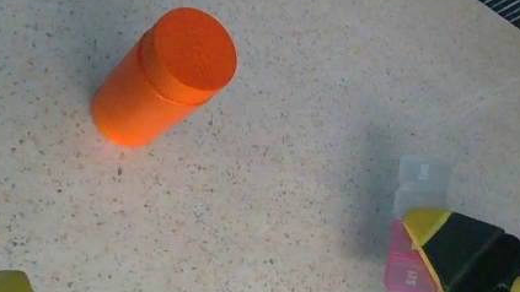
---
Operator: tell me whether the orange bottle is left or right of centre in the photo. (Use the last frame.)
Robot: left
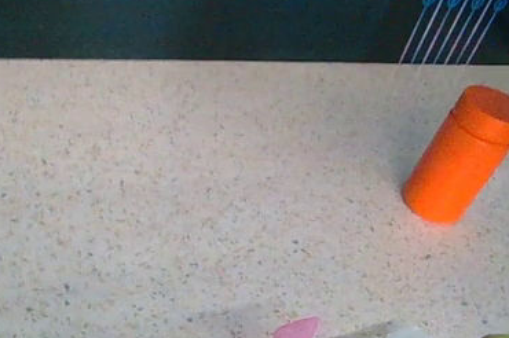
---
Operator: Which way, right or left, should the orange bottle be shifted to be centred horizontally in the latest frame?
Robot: left
